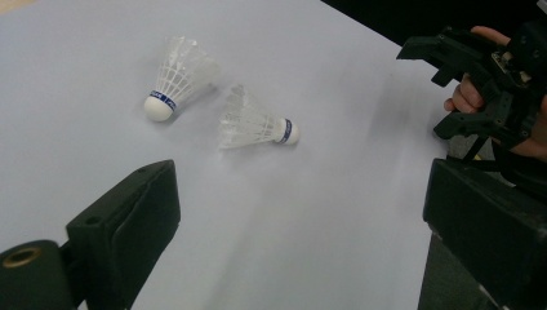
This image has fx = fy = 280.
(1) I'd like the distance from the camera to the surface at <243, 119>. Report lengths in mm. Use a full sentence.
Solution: The surface at <243, 119> is at a depth of 242 millimeters.
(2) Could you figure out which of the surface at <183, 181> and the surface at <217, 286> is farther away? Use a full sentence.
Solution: Of the surface at <183, 181> and the surface at <217, 286>, the more remote from the camera is the surface at <183, 181>.
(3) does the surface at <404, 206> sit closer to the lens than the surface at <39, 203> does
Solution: no
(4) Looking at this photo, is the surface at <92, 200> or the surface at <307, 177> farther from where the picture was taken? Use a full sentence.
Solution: Between the surface at <92, 200> and the surface at <307, 177>, the one lying at greater depth is the surface at <307, 177>.
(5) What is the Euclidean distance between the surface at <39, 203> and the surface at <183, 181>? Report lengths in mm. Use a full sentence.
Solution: As the crow flies, the surface at <39, 203> to the surface at <183, 181> is 106 millimeters.
